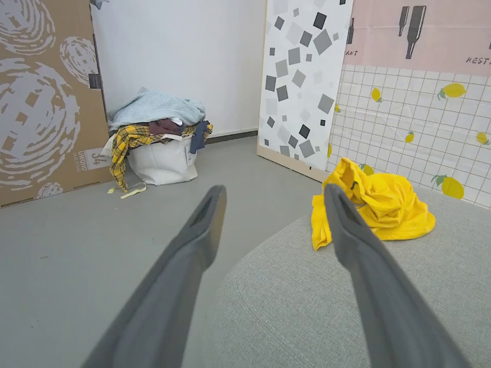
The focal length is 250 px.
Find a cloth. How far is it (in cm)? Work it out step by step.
Location: (154, 106)
Opposite edges: (118, 110), (202, 104)
Apparent size = √((202 − 118)² + (110 − 104)²) = 84 px
Real size ≈ 39.4 cm
Depth = focal length × real size ÷ apparent size = 250 × 39.4 ÷ 84 = 117.3 cm
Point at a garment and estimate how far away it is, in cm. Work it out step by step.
Location: (201, 133)
Opposite edges: (197, 149), (205, 120)
Apparent size = √((205 − 197)² + (149 − 120)²) = 30 px
Real size ≈ 15.5 cm
Depth = focal length × real size ÷ apparent size = 250 × 15.5 ÷ 30 = 129.2 cm
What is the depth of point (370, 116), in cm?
110.7
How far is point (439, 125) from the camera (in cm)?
92.7
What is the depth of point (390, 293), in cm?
6.3
